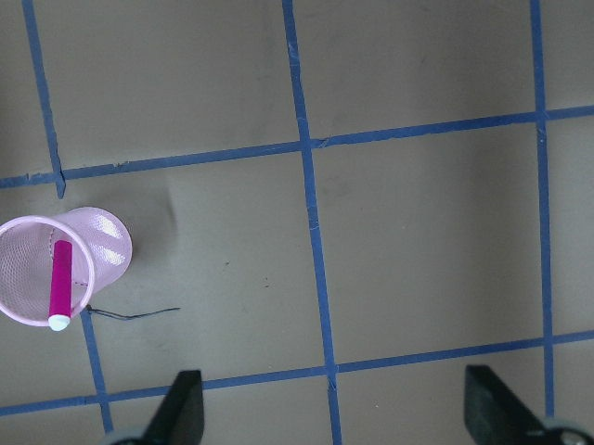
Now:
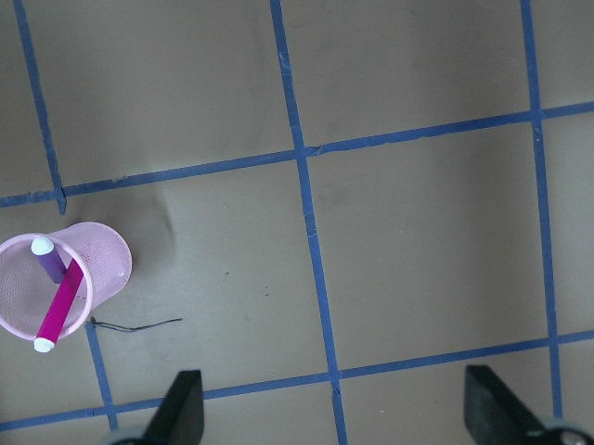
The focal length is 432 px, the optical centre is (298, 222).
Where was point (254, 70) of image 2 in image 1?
[263, 59]
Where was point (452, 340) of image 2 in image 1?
[449, 337]
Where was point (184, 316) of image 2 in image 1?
[182, 305]
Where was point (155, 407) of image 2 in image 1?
[150, 399]
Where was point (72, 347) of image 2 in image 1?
[67, 334]
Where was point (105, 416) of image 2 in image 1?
[97, 405]
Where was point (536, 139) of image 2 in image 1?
[540, 140]
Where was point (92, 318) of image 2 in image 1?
[88, 305]
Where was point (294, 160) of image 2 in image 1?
[299, 152]
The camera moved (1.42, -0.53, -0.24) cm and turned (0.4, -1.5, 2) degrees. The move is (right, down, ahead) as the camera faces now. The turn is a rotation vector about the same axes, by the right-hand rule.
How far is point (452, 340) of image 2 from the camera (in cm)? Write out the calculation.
Match in image 1: (449, 337)
Lens distortion: small
Without the rotation = (449, 337) rotated by (-0.4, 1.5, -2) degrees = (466, 336)
Shift in x = 466 − 452 = 14 px
Pixels from centre = 466 − 298 = 168 px
Depth = (focal length × move right − pixels from centre × move ahead) / shift = (432 × 1.42 − 168 × (-0.24)) / 14 = (613.44 − (-40.32)) / 14 = 653.76 / 14 = 46.7 cm
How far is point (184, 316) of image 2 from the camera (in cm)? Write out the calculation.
Match in image 1: (182, 305)
Lens distortion: small
Without the rotation = (182, 305) rotated by (-0.4, 1.5, -2) degrees = (197, 311)
Shift in x = 197 − 184 = 13 px
Pixels from centre = 197 − 298 = -101 px
Depth = (focal length × move right − pixels from centre × move ahead) / shift = (432 × 1.42 − (-101) × (-0.24)) / 13 = (613.44 − 24.24) / 13 = 589.2 / 13 = 45.3 cm
